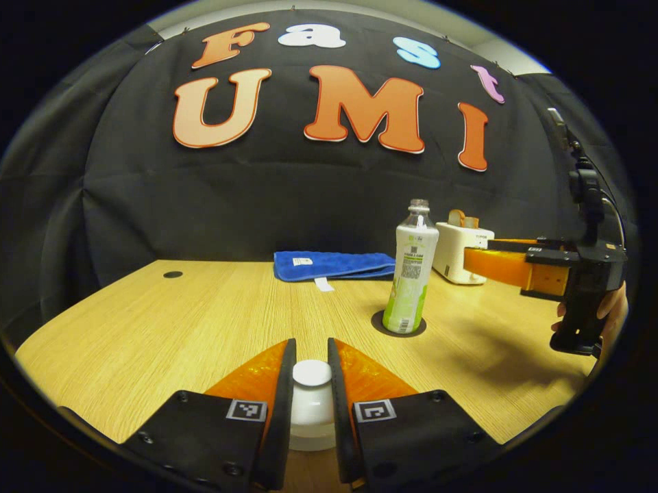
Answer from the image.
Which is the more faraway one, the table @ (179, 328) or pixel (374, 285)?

pixel (374, 285)

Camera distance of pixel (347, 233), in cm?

64.5 cm

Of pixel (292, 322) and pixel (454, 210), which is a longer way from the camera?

pixel (454, 210)

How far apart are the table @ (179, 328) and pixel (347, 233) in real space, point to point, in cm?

51.3 cm

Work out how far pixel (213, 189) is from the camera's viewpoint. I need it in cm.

55.9 cm

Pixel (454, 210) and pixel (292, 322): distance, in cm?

54.4 cm

